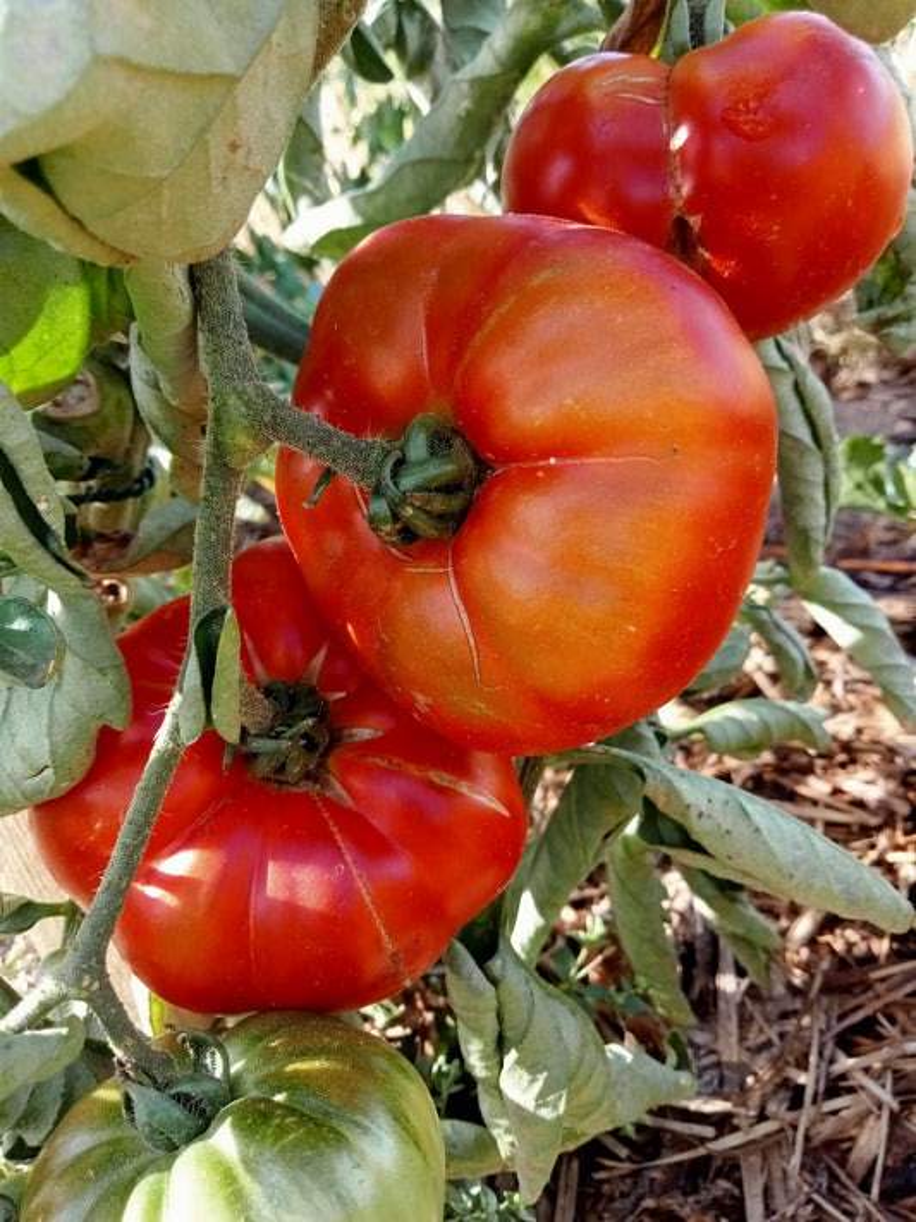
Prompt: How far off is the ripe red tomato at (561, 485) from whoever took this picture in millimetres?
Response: 300 mm

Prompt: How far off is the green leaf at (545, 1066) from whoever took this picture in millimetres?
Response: 404 mm

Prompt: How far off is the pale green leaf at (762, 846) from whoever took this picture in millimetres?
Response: 407 mm

